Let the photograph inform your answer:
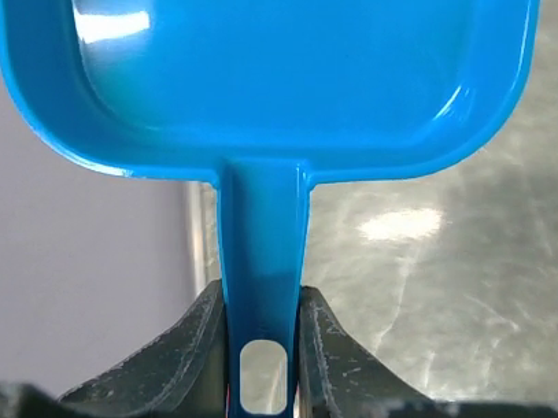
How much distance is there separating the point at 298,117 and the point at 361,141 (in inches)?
0.67

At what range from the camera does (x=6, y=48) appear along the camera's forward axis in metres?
0.12

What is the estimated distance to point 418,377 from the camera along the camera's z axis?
417 mm

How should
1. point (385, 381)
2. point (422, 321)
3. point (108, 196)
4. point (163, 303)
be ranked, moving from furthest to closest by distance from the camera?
point (163, 303) > point (108, 196) > point (422, 321) > point (385, 381)

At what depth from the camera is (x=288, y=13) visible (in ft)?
0.42

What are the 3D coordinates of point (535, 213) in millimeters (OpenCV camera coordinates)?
(194, 3, 401)

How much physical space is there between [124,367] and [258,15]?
0.280 feet

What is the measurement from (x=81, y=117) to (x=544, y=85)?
38.6 centimetres

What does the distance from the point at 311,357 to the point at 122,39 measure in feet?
0.29

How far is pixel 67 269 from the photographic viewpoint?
408 mm

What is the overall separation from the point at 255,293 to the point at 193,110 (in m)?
0.05

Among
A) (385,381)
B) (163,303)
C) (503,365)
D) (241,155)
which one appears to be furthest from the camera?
(163,303)

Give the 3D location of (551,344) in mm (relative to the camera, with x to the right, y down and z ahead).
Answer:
(201, 100, 383)

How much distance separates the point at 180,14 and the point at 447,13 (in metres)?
0.06

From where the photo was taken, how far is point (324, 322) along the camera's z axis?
0.369ft

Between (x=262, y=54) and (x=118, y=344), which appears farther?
(x=118, y=344)

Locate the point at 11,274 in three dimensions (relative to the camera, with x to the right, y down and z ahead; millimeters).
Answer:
(-180, 45, 363)

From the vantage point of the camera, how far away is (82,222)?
0.43 m

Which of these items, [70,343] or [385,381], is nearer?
[385,381]

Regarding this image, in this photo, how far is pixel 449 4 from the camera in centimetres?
12.8

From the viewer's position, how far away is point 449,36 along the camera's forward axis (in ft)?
0.43

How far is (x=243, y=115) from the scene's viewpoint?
0.14 metres

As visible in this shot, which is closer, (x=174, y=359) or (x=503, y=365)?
(x=174, y=359)
